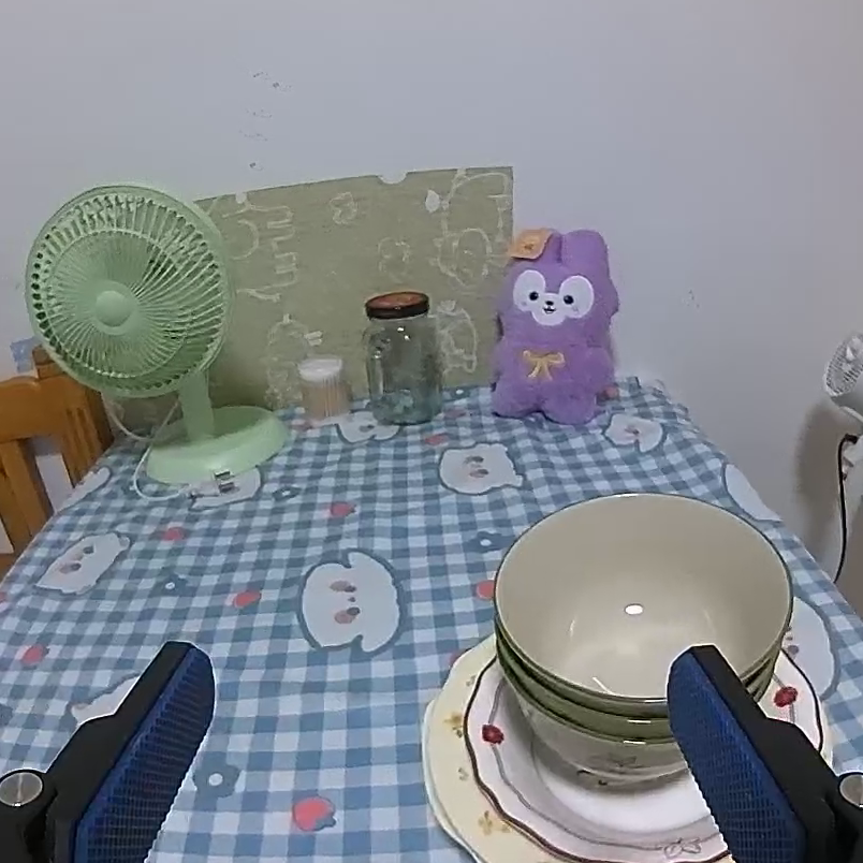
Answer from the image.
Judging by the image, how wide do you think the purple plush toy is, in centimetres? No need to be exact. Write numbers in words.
twelve centimetres
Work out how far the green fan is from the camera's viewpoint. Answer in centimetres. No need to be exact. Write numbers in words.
fifty-two centimetres
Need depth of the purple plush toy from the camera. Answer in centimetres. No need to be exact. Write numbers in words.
seventy centimetres
